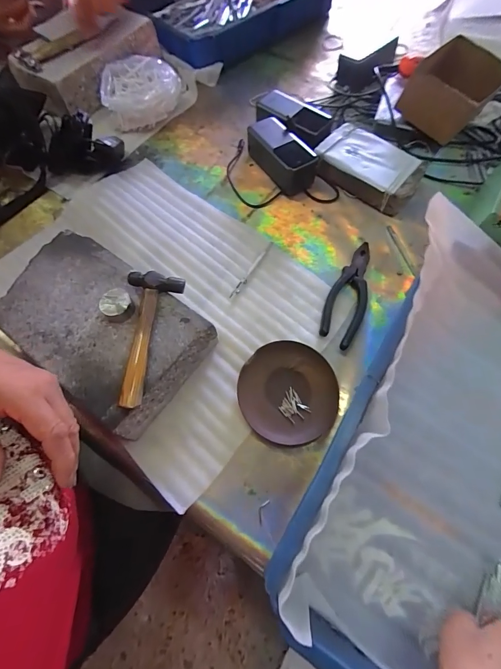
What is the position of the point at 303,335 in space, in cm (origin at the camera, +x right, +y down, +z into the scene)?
(6.8, -0.3, 43.6)

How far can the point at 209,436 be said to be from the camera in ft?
1.313

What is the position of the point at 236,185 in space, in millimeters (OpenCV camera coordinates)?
(-22, -252, 541)

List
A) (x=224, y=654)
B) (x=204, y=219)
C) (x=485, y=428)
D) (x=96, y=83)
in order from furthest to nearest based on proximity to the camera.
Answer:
(x=224, y=654), (x=96, y=83), (x=204, y=219), (x=485, y=428)

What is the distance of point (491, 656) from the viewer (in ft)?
0.881

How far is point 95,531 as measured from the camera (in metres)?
0.477

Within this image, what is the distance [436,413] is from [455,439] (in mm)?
33

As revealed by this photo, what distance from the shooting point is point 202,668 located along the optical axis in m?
0.782

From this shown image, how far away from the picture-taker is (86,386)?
369mm

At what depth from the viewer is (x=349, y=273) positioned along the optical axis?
0.457m

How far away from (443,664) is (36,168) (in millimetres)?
793

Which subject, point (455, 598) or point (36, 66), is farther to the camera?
point (36, 66)

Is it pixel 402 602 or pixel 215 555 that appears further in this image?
pixel 215 555

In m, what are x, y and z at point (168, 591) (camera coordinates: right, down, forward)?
(-0.185, 0.571, 0.822)

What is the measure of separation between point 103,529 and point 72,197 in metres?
0.498

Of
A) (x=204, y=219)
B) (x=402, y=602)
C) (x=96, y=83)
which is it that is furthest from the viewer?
(x=96, y=83)

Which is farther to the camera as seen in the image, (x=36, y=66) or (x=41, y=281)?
(x=36, y=66)

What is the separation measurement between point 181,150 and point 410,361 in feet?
1.701

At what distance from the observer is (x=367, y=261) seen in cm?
47.6

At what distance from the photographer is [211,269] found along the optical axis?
1.570 feet

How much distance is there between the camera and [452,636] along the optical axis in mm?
292

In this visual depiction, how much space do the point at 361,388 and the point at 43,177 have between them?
0.609m

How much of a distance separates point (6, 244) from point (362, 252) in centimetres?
54.1
